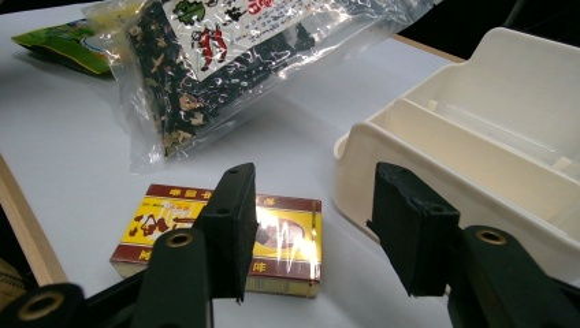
Q1. What depth would a depth sensor at the camera report for the spot at pixel (171, 141)?
A: 25.3 cm B: 50.8 cm
A1. A: 25.3 cm

Q2. Tell me how much more distant the bag near (226, 55) is than the spot at pixel (294, 269).
A: 14.6 cm B: 30.2 cm C: 7.0 cm D: 62.7 cm
A2. C: 7.0 cm

Q3. Let me check the distance from the bag near (226, 55) to the spot at pixel (292, 235).
A: 8.4 cm B: 15.2 cm
A3. B: 15.2 cm

Q4. Is the spot at pixel (40, 60) less than 20 cm away from where the picture was taken?
A: No B: Yes
A4. A: No

Q5. Say the depth of the spot at pixel (406, 156).
A: 14.5 cm B: 9.0 cm
A5. A: 14.5 cm

Q6. Please identify which of the spot at pixel (337, 135) and the spot at pixel (380, 94) is nearest the camera.
A: the spot at pixel (337, 135) B: the spot at pixel (380, 94)
A6. A: the spot at pixel (337, 135)

Q7. please estimate depth for the spot at pixel (292, 235)
A: 18.4 cm B: 39.0 cm
A7. A: 18.4 cm

